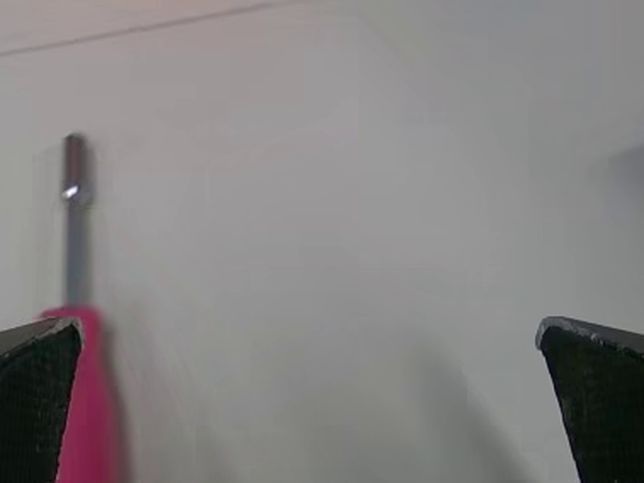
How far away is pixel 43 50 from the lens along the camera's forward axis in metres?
0.308

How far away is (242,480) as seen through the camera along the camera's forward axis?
16.7 centimetres

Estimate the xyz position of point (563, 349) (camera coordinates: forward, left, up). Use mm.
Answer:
(99, -35, -16)

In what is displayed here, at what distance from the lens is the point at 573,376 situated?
0.096 metres

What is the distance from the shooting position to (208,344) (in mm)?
196

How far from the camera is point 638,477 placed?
0.262 ft

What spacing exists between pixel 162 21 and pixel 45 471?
11.61 inches

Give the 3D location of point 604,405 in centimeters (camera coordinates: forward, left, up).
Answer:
(8.8, -3.6, -2.1)

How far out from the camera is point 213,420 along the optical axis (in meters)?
0.178

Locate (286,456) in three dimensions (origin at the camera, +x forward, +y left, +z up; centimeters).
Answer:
(17.3, 1.0, -5.7)

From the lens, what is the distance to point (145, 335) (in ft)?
0.641

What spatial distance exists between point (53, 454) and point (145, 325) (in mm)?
116

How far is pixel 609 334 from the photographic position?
9.2cm

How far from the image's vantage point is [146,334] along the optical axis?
0.196 m
